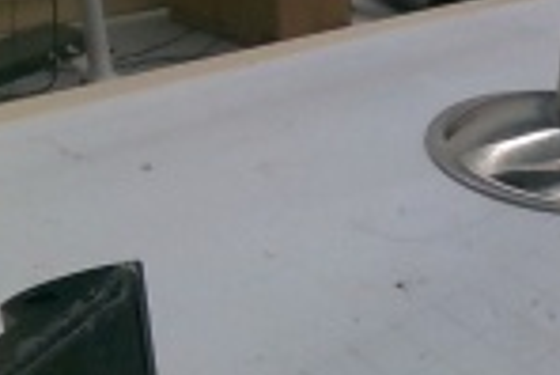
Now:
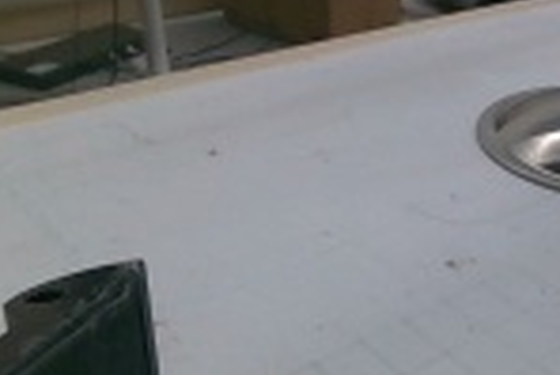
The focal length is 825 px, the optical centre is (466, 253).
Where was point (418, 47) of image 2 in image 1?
[364, 51]
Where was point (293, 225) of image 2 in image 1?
[232, 246]
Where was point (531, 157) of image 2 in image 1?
[482, 167]
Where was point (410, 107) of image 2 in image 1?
[357, 116]
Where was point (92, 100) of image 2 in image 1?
[17, 112]
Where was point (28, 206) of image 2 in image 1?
out of view
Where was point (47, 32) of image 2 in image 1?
out of view
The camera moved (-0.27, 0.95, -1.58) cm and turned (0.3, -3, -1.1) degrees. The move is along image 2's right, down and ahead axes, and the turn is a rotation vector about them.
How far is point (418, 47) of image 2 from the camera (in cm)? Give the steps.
In image 1: (364, 51)
Lens distortion: small
With the camera's turn undone = (364, 51) rotated by (-0.3, 3, 1.1) degrees = (412, 55)
Shift in y = 55 - 47 = 8 px, too small to triangulate
Estimated depth: about 58.1 cm
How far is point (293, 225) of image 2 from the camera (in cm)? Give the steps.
In image 1: (232, 246)
Lens distortion: small
With the camera's turn undone = (232, 246) rotated by (-0.3, 3, 1.1) degrees = (278, 246)
Shift in y = 246 - 225 = 21 px
Pixels from centre = 246 - 253 = -7 px
Depth = (focal length * move down - pixels from centre * move ahead) / shift = (825 * 0.95 - (-7) * (-1.58)) / 21 = (783.75 - 11.06) / 21 = 772.69 / 21 = 36.8 cm
